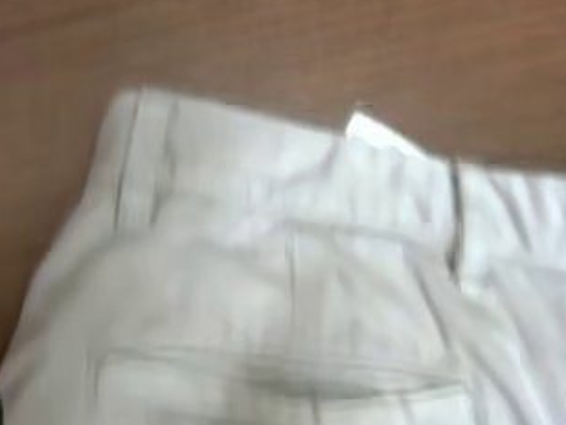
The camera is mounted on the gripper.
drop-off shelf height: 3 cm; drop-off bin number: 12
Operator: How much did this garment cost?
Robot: Can't tell from the photo
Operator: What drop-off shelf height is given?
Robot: The drop-off shelf height is given as 3 cm.
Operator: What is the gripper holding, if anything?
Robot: Nothing that can be seen
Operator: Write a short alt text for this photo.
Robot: A blurry close-up of the top of a pair of off-white trousers lying on a brown surface.
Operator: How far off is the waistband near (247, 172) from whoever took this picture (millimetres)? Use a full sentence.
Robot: The waistband near (247, 172) has a depth from the camera of 249 millimetres.
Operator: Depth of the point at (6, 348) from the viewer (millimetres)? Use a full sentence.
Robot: Looking through the camera, the point at (6, 348) is about 222 millimetres away.
